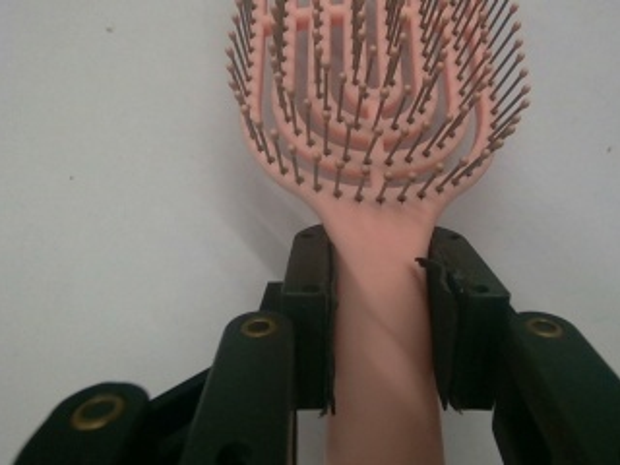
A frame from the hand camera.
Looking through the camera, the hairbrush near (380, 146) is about 92 millimeters away.
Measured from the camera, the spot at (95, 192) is 132 millimeters away.
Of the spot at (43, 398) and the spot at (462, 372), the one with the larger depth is the spot at (43, 398).
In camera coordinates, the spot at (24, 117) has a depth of 141 millimeters.
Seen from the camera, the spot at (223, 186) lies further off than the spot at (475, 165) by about 43 millimeters.
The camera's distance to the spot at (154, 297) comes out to 122 millimeters.
